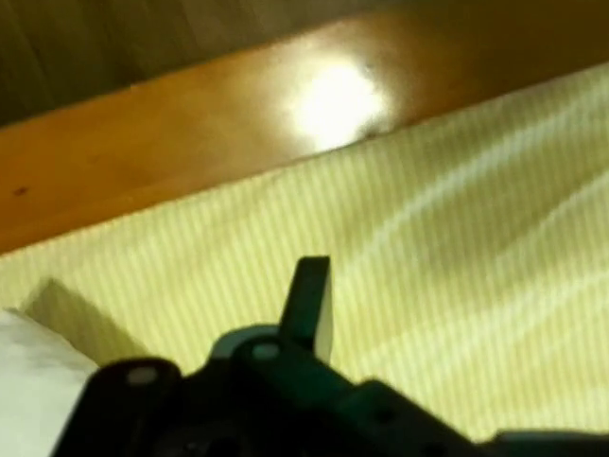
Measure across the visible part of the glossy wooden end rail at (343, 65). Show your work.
Real span ≈ 6.2 cm
Edge pixels: (330, 24), (366, 138)
Apparent span = √((366 - 330)² + (138 - 24)²) = 120 px
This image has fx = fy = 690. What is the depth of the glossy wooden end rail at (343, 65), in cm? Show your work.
Depth = focal length · real span / apparent span = 690 · 6.2 / 120 = 35.6 cm
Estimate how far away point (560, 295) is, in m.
0.462
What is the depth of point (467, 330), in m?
0.470
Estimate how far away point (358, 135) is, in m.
0.372
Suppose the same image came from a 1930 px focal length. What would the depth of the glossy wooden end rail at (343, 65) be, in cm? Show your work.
Depth = focal length · real span / apparent span = 1930 · 6.2 / 120 = 99.7 cm
